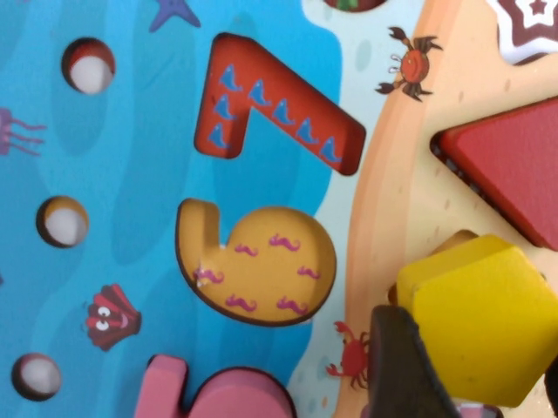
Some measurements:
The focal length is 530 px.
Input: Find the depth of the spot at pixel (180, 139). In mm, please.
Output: Approximately 131mm
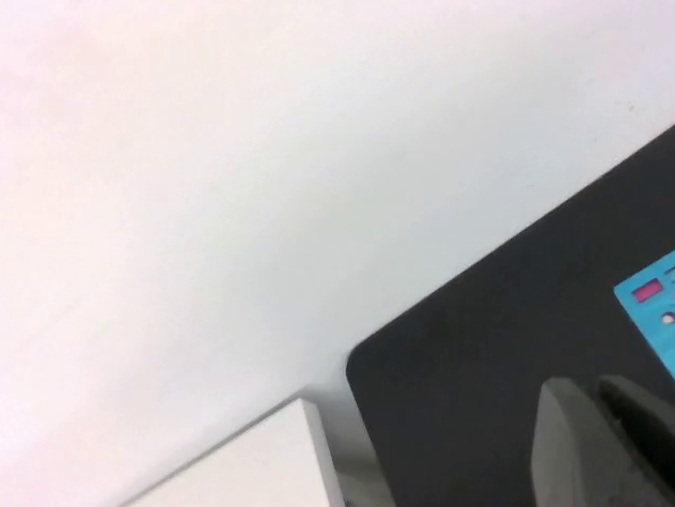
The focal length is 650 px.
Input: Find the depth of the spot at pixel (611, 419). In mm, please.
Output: Approximately 95mm
